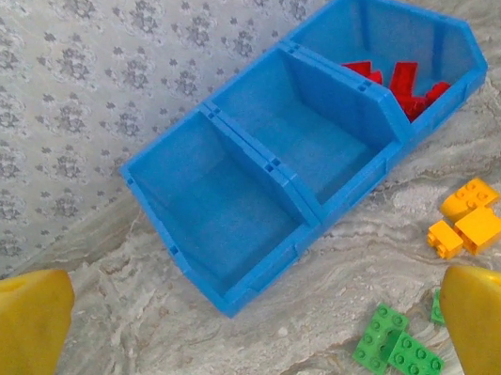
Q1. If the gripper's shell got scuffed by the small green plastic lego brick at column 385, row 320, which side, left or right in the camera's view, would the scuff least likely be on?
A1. left

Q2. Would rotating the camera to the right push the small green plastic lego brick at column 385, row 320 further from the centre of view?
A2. no

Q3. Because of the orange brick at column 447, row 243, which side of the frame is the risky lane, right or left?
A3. right

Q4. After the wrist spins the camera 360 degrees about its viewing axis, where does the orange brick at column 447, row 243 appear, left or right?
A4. right

